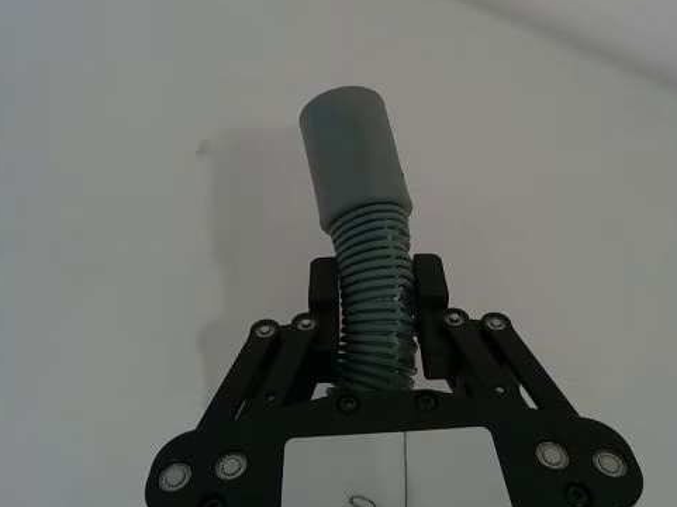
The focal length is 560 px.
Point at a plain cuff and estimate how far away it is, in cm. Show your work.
Location: (353, 161)
Edge pixels: (309, 166), (395, 144)
Apparent size = √((395 - 309)² + (166 - 144)²) = 89 px
Physical size ≈ 2.9 cm
Distance = focal length · physical size / apparent size = 560 · 2.9 / 89 = 18.2 cm
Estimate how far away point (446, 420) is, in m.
0.113
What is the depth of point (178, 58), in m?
0.266
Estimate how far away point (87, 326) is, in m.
0.207
